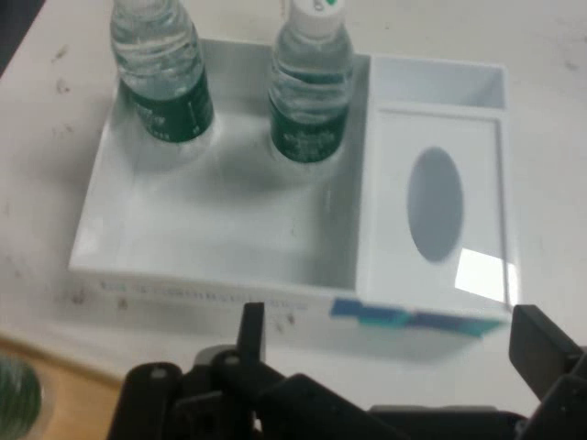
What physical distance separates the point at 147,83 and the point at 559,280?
0.356 m

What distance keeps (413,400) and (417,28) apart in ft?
1.121

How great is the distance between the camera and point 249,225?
462mm

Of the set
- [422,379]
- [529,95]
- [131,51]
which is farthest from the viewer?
[529,95]

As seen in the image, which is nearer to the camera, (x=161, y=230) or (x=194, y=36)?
(x=194, y=36)

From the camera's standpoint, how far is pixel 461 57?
1.733 ft

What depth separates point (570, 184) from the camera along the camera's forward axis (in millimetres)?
487

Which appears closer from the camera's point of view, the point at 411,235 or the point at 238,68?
the point at 411,235

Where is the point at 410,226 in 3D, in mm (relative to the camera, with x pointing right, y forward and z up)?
(83, 395, -5)

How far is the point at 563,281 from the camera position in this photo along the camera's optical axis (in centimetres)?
45.7

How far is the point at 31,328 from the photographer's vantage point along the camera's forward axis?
429 millimetres

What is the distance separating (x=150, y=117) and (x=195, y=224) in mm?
94

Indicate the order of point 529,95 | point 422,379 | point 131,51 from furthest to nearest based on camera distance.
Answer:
1. point 529,95
2. point 422,379
3. point 131,51

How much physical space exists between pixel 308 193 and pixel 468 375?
19.2cm

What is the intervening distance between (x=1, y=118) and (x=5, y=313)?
17.4cm

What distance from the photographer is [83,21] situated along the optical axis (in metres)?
0.528

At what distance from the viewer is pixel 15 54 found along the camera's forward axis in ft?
1.685

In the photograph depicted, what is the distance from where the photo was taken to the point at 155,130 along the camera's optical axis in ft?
1.439

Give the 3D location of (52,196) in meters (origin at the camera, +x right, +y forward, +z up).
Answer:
(-0.201, 0.466, 0.019)

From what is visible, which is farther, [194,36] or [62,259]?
[62,259]

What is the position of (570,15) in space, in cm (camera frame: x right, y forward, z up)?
(27.2, 55.0, 20.1)

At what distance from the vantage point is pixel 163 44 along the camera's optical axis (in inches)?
14.15

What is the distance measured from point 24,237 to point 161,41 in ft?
0.688
